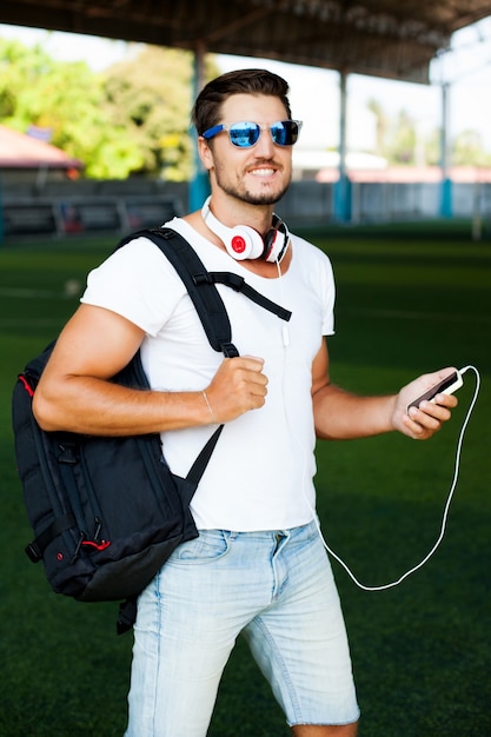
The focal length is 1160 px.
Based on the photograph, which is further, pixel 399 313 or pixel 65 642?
pixel 399 313

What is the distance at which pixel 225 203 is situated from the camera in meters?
2.68

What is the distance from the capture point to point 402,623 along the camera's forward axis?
4.57 meters

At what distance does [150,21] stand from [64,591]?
33806mm

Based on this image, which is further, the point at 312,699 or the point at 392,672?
the point at 392,672

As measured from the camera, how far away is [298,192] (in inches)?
1672

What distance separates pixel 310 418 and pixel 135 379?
437 millimetres

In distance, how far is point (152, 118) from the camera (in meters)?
65.8

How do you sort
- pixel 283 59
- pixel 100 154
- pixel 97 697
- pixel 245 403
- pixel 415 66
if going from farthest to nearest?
1. pixel 100 154
2. pixel 415 66
3. pixel 283 59
4. pixel 97 697
5. pixel 245 403

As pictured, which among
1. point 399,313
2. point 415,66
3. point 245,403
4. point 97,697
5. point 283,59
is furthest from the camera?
point 415,66

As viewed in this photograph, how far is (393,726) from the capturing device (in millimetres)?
3756

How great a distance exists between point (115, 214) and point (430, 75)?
20.9 meters

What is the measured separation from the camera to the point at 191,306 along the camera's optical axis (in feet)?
8.38

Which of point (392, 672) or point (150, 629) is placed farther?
point (392, 672)

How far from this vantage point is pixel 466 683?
4.03m

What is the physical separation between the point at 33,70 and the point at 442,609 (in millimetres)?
57773

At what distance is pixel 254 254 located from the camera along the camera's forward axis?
2.60 m

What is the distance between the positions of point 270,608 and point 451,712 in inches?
56.2

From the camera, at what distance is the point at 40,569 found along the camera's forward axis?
518 centimetres

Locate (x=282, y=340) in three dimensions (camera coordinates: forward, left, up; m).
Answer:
(2.66, -0.08, 0.06)

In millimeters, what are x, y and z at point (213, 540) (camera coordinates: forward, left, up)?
(2562, 70, -382)

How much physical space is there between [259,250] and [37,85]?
58.6m

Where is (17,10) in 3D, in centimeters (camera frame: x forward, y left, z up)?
(3059, 604, 948)
